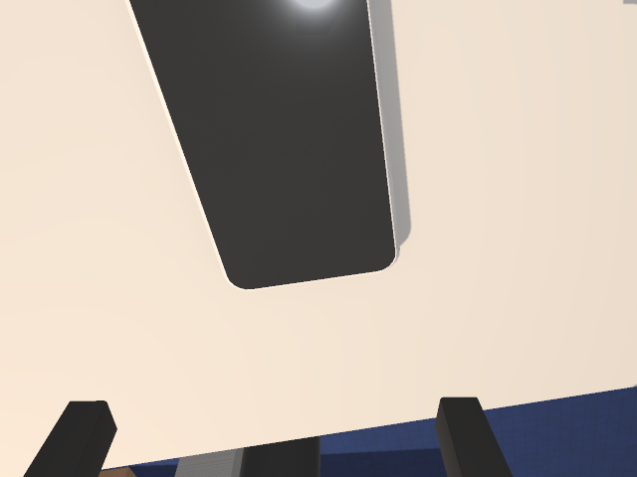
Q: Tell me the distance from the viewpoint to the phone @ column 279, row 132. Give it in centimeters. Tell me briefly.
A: Roughly 15.3 cm.
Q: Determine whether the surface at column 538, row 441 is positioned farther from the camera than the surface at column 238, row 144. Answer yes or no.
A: yes
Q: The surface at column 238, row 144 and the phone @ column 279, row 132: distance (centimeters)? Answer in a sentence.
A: I'd say 1.4 cm.
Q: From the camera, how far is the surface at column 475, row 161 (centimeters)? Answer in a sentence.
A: Its depth is about 16.6 cm.
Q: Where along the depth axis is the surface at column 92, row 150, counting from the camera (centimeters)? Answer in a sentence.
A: It's 16.5 cm away.
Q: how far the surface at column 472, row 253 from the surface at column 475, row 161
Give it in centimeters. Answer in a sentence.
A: It comes to 4.0 cm.
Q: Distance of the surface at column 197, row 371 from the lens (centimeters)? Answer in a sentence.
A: Its depth is about 22.4 cm.
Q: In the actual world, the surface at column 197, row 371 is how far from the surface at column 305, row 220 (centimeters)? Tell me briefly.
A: Around 10.4 cm.
